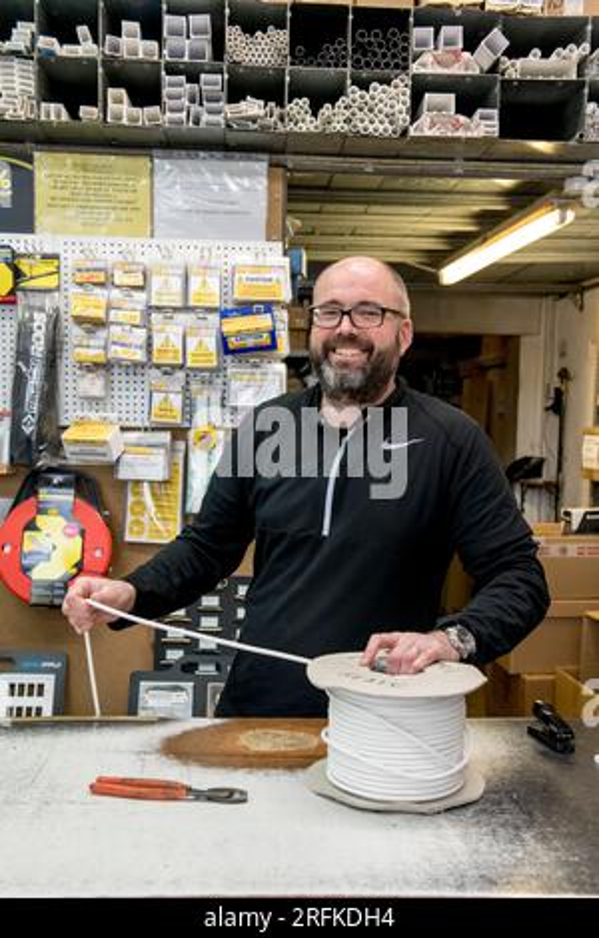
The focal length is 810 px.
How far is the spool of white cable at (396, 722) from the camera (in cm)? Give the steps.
Endpoints: (308, 678), (485, 678)
True size ~ 26.4 cm
Size in pixels = 485 - 308 = 177 px
Distance = focal length * true size / size in pixels = 810 * 26.4 / 177 = 120.8 cm
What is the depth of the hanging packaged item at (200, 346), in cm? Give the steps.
Endpoints: (201, 317), (201, 370)
True size ~ 19.4 cm
Size in pixels = 370 - 317 = 53 px
Distance = focal length * true size / size in pixels = 810 * 19.4 / 53 = 296.5 cm
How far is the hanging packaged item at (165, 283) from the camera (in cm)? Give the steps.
Endpoints: (167, 264), (167, 308)
True size ~ 16.2 cm
Size in pixels = 308 - 264 = 44 px
Distance = focal length * true size / size in pixels = 810 * 16.2 / 44 = 298.2 cm
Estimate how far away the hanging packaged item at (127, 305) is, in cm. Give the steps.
Endpoints: (108, 308), (147, 308)
True size ~ 14.2 cm
Size in pixels = 147 - 108 = 39 px
Distance = focal length * true size / size in pixels = 810 * 14.2 / 39 = 294.9 cm
